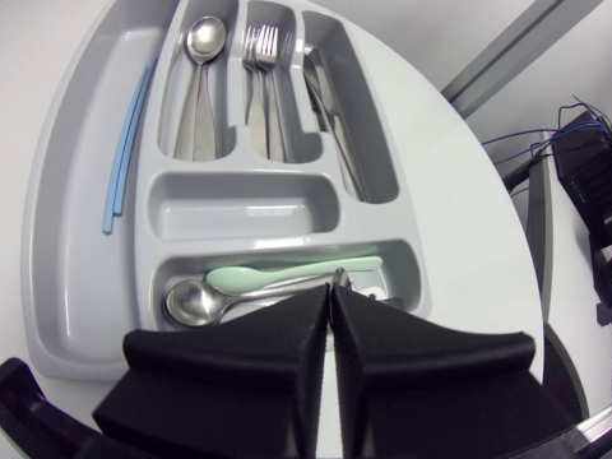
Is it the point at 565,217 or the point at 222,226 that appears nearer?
the point at 222,226

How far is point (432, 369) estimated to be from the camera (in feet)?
0.12

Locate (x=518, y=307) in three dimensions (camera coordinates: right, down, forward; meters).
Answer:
(0.281, 0.111, 0.303)

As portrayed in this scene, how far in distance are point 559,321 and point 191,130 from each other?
607 millimetres

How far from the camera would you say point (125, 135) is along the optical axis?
195 millimetres

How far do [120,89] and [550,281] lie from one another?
0.68m

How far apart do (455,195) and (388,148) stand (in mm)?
152

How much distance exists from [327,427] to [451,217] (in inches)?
10.29

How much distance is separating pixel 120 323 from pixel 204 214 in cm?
9.7

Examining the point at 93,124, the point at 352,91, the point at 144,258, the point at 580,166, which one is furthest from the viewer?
the point at 580,166

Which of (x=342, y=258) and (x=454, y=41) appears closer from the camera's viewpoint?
(x=342, y=258)

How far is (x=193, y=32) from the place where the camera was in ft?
0.79

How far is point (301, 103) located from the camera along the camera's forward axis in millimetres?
251

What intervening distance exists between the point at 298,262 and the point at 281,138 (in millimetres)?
118

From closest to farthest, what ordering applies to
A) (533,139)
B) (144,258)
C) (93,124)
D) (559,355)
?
1. (144,258)
2. (93,124)
3. (559,355)
4. (533,139)

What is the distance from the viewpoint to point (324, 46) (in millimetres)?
319

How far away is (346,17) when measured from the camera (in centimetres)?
48.9

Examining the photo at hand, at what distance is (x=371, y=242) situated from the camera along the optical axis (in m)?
0.20

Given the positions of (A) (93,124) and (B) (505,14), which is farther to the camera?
(B) (505,14)

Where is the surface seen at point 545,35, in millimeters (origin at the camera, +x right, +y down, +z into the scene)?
(363, -301, 253)

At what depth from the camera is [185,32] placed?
0.23 meters

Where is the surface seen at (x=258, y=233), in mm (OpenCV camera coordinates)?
(-34, 3, 205)

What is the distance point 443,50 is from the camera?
57.1 cm
